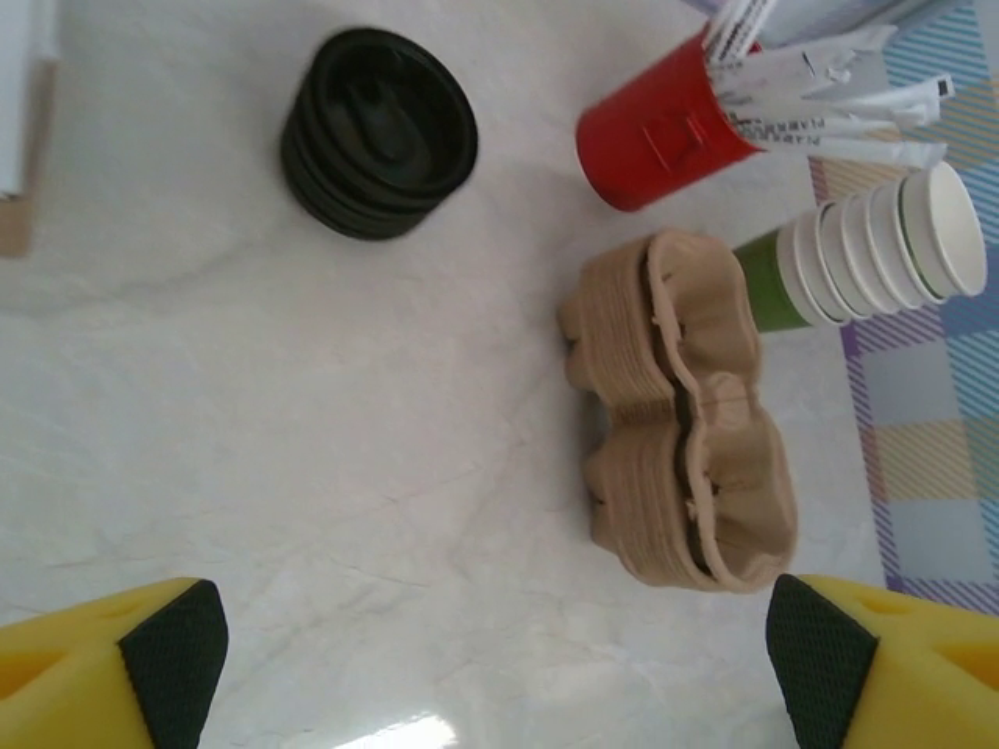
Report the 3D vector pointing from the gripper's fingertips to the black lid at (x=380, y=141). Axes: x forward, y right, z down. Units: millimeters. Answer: (209, -55, -152)
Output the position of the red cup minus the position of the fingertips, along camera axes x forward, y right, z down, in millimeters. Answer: (322, 115, -200)
